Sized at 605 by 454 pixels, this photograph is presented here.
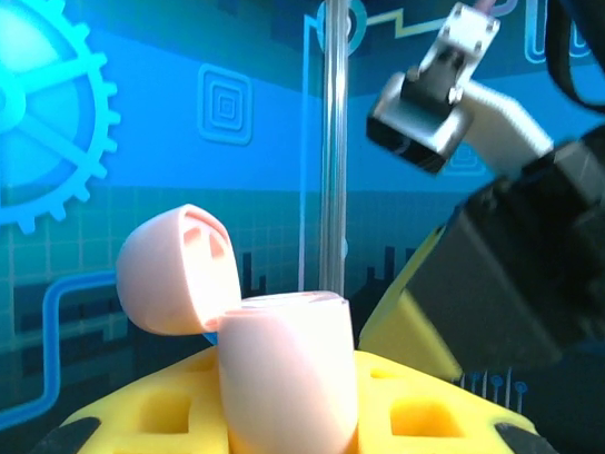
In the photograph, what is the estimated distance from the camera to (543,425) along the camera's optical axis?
0.704 m

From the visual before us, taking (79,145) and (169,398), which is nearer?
(169,398)

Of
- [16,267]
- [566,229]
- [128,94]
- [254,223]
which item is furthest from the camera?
[254,223]

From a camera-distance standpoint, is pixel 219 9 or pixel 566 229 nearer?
pixel 566 229

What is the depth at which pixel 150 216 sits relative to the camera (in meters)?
0.585

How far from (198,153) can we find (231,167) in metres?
0.070

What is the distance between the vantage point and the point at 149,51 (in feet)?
1.860

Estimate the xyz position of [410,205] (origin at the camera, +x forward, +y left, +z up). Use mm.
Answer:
(814, -202, 41)

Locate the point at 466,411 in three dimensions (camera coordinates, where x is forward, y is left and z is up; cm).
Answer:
(6.8, -2.6, -2.9)

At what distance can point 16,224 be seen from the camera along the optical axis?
45.3 centimetres

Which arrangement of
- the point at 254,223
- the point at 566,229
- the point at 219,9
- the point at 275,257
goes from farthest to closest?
the point at 275,257
the point at 254,223
the point at 219,9
the point at 566,229

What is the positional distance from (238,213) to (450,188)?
1.227ft

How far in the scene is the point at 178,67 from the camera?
23.81 inches

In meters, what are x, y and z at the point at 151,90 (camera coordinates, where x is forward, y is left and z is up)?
(0.574, 0.204, 0.184)

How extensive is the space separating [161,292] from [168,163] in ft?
1.845

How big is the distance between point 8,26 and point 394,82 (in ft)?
1.493

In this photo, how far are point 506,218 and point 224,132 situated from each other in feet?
1.884

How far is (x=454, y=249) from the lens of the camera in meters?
0.159

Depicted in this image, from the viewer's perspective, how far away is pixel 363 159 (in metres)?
0.867

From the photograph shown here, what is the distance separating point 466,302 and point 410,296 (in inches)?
0.77

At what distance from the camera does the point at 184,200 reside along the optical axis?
2.059 feet

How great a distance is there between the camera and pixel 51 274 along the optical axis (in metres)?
0.486

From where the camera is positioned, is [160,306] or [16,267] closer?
[160,306]
